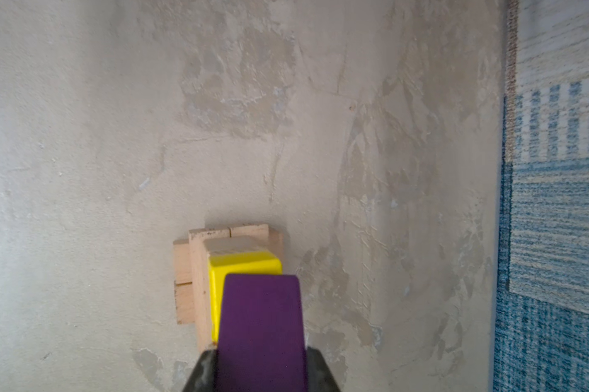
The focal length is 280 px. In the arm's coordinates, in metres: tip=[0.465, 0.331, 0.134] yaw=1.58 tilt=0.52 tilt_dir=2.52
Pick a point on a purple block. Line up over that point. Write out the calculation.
Purple block: at (261, 316)
Where the gripper would land: (254, 372)
Offset right in the picture ≈ 0.003 m
Offset up in the picture ≈ 0.017 m
Picture right, in the arm's axes = (cos(yaw), sin(yaw)) = (cos(1.58), sin(1.58)) = (-0.009, 1.000)
Picture up, in the arm's axes = (-sin(yaw), cos(yaw)) = (-1.000, -0.009)
Move = offset right * picture right + offset up * picture up = 0.003 * (-0.009, 1.000) + 0.017 * (-1.000, -0.009) = (-0.017, 0.003) m
New position = tip + move = (0.465, 0.331) + (-0.017, 0.003) = (0.448, 0.334) m
Distance to move = sqrt((-0.017)^2 + 0.003^2) = 0.017 m
Lined up already (within 0.02 m)? 0.017 < 0.02, so yes
